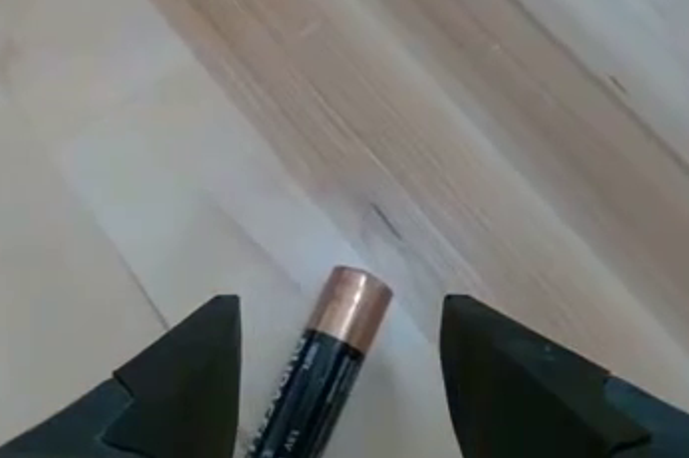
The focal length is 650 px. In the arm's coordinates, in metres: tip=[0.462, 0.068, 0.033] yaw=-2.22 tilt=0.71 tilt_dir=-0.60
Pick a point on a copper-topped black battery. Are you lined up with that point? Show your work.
Copper-topped black battery: at (309, 389)
Going straight down, the gripper lands at: (335, 345)
Offset right in the image ≈ -0.005 m
Offset up in the image ≈ -0.009 m
Image right, in the arm's axes = (cos(yaw), sin(yaw)) = (cos(-2.22), sin(-2.22)) = (-0.605, -0.797)
Image up, in the arm's axes = (-sin(yaw), cos(yaw)) = (0.797, -0.605)
Move = offset right × image right + offset up × image up = -0.005 × (-0.605, -0.797) + (-0.009) × (0.797, -0.605) = (-0.004, 0.009) m
Goal = tip + move = (0.462, 0.068) + (-0.004, 0.009) = (0.458, 0.077) m
Length of the move = √((-0.004)² + 0.009²) = 0.010 m
Lined up (within 0.02 m)? 0.010 < 0.02, so yes
